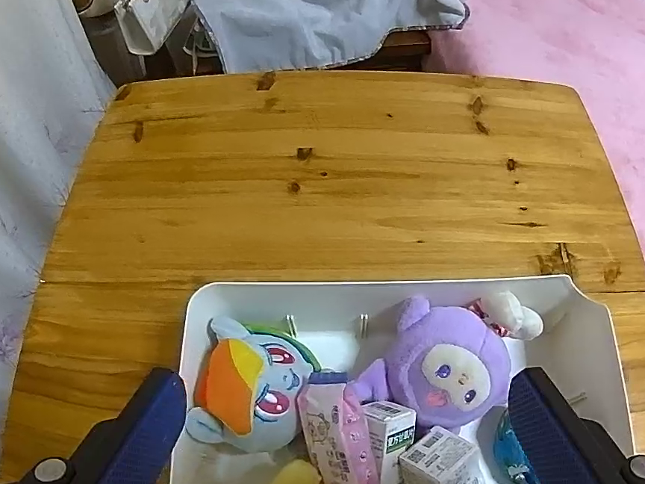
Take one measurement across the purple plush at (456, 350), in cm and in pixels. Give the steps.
Real span ≈ 8.1 cm
Edges: (415, 410), (479, 317)
Span in the image = √((479 − 415)² + (410 − 317)²) = 113 px
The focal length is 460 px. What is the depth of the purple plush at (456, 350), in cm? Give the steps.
Depth = focal length × real span ÷ span in the image = 460 × 8.1 ÷ 113 = 33.0 cm
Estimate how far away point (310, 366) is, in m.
0.328
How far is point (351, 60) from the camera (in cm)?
87.1
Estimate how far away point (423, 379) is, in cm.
30.5
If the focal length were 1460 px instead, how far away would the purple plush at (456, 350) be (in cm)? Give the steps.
Depth = focal length × real span ÷ span in the image = 1460 × 8.1 ÷ 113 = 104.7 cm
